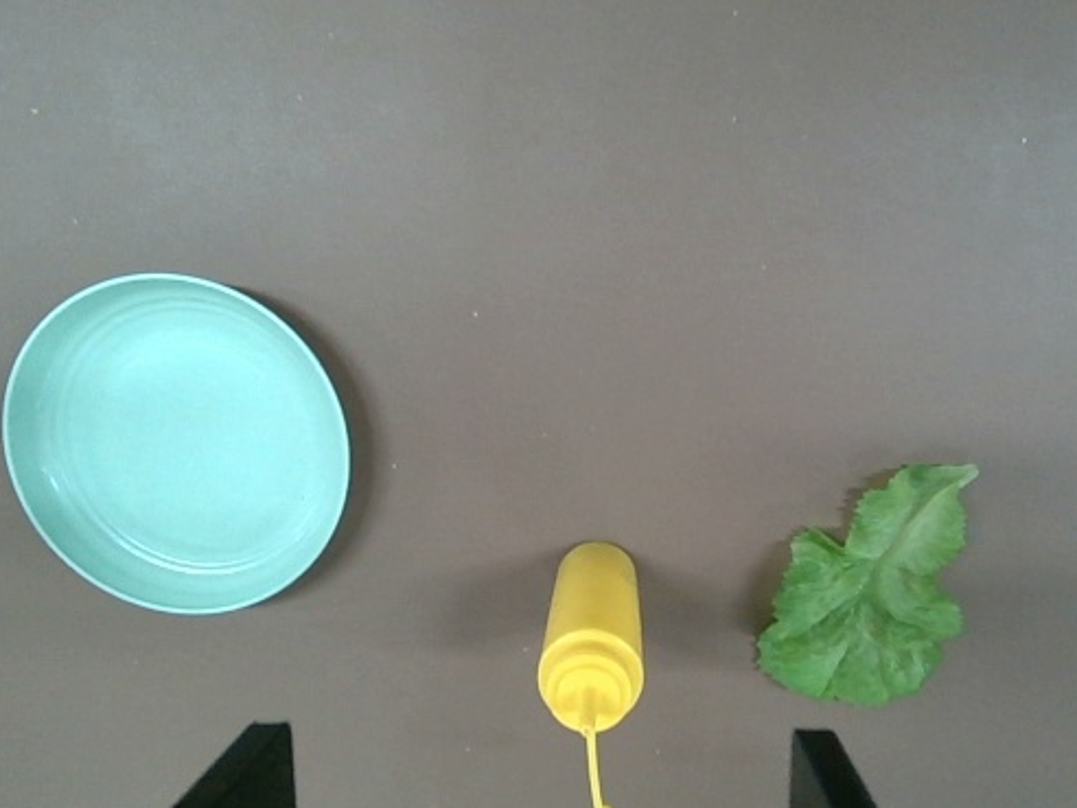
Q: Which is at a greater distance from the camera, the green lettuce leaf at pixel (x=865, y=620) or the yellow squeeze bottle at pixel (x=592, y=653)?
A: the green lettuce leaf
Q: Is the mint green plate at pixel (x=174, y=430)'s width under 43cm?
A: yes
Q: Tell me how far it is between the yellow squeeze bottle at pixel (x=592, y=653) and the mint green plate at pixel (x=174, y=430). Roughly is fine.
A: 32cm
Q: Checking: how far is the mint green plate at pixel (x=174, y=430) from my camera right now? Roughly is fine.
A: 49cm
